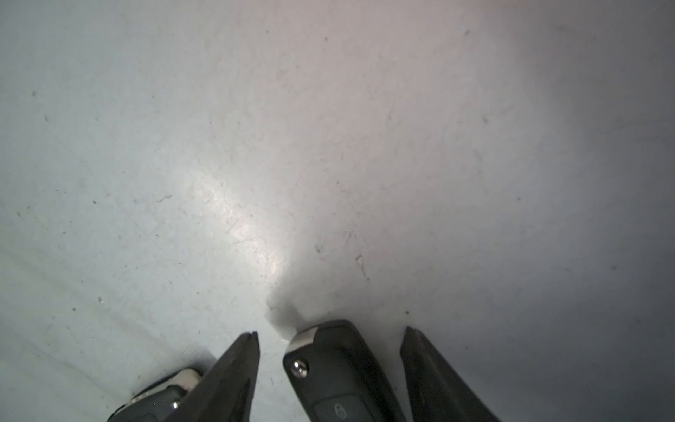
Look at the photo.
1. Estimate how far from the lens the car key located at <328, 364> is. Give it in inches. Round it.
About 3 inches
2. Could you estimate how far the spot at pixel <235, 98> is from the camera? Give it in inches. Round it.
About 3 inches
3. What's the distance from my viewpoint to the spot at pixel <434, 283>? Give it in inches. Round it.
About 4 inches
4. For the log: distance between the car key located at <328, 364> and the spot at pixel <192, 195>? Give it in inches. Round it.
About 3 inches
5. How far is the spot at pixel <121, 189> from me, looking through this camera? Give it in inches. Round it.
About 4 inches
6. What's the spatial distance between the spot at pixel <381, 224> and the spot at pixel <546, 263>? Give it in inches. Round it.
About 2 inches
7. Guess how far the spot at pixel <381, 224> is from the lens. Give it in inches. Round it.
About 3 inches
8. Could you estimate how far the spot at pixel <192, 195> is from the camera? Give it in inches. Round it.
About 4 inches
